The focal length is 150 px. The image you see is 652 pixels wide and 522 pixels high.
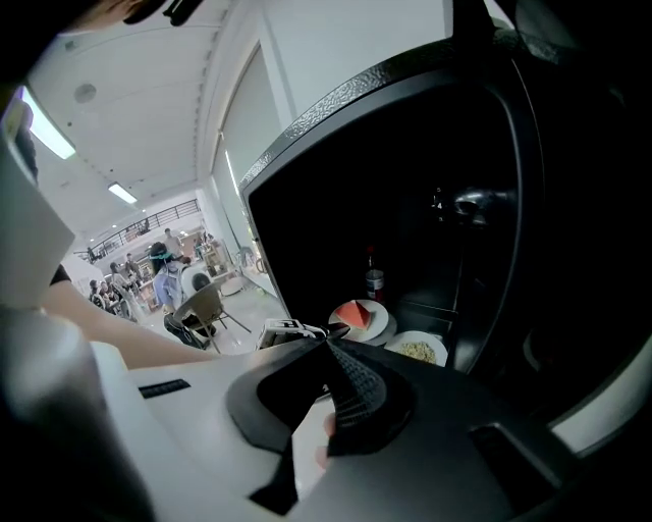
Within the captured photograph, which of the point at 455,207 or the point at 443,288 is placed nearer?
the point at 455,207

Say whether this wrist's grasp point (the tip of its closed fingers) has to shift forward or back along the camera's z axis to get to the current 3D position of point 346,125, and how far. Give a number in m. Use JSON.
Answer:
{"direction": "back", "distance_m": 0.020}

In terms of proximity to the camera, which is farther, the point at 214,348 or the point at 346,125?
the point at 214,348

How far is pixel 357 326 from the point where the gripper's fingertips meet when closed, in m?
0.269

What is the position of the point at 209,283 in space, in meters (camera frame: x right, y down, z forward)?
(-0.993, 0.201, 1.117)

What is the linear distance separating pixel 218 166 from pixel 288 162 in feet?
10.424

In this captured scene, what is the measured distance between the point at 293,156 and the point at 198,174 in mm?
4658

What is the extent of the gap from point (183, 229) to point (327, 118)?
5772 millimetres

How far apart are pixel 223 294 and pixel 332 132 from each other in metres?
3.107

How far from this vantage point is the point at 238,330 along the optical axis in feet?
4.997

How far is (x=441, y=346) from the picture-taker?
0.923 ft

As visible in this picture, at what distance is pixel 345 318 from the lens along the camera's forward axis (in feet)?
1.180

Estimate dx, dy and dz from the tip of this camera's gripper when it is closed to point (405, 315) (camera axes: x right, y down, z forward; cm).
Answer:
(26.2, 12.4, 33.8)

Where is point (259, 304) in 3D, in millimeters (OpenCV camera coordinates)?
(-922, 607, 1977)

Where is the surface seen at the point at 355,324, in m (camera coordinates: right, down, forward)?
(0.068, 0.152, 0.344)

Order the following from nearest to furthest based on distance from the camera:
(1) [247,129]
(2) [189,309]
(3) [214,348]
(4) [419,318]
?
(4) [419,318]
(2) [189,309]
(1) [247,129]
(3) [214,348]

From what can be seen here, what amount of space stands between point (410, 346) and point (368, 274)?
0.230 meters

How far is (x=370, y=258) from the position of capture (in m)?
0.442

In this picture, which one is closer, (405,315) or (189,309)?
(405,315)

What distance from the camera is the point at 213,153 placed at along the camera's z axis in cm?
208.8

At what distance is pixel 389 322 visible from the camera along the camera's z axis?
40.2 cm

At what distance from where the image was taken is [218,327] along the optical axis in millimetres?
1631

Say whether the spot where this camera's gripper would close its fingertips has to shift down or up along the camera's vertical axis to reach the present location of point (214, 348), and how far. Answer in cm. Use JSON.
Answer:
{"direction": "down", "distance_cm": 89.6}

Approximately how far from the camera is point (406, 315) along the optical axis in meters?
0.444

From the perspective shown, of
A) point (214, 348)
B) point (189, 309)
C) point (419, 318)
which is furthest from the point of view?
point (214, 348)

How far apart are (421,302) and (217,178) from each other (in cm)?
367.3

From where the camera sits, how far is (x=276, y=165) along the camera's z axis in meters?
0.153
